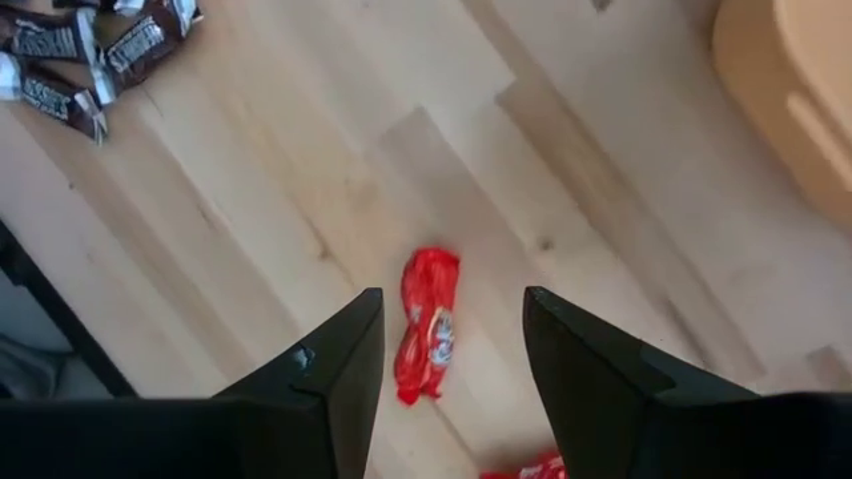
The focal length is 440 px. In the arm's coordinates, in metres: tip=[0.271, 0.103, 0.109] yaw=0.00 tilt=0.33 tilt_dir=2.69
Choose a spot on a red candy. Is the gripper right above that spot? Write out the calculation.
Red candy: at (430, 277)
Spot straight below the gripper: (512, 226)
Offset right in the picture ≈ -0.038 m
Offset up in the picture ≈ -0.025 m
Picture right, in the arm's axes = (cos(yaw), sin(yaw)) = (cos(0.00), sin(0.00)) = (1.000, 0.000)
Picture up, in the arm's axes = (-sin(yaw), cos(yaw)) = (0.000, 1.000)
Move = offset right × picture right + offset up × picture up = -0.038 × (1.000, 0.000) + (-0.025) × (0.000, 1.000) = (-0.038, -0.025) m
New position = tip + move = (0.271, 0.103) + (-0.038, -0.025) = (0.233, 0.078) m
Distance to move = √((-0.038)² + (-0.025)²) = 0.045 m
Lined up (within 0.02 m)? 0.045 ≥ 0.02, so no
